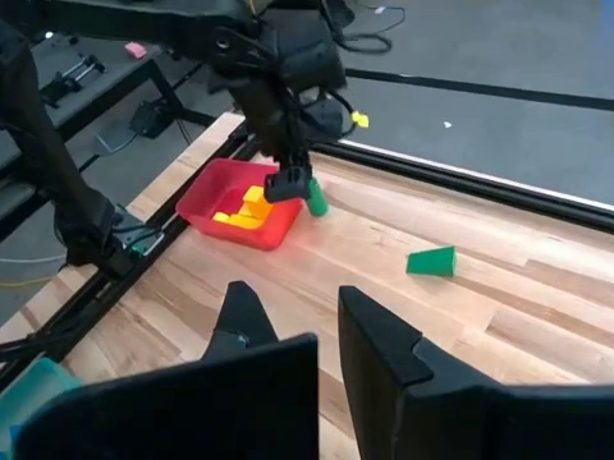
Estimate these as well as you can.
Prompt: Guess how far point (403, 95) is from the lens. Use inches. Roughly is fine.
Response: Around 85 inches.

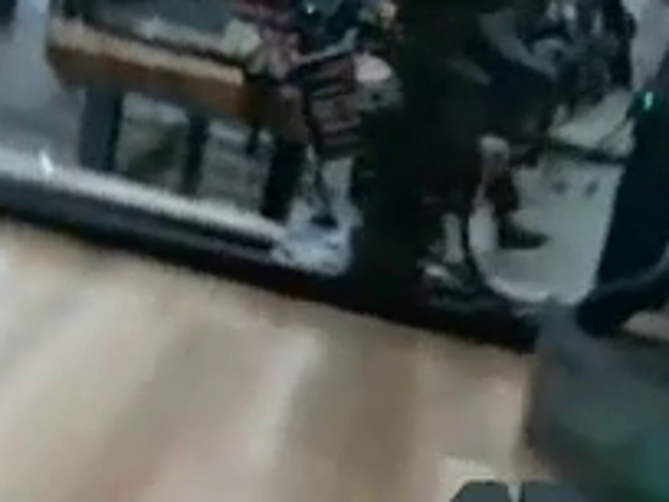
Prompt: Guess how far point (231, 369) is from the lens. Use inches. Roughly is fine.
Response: Around 24 inches.

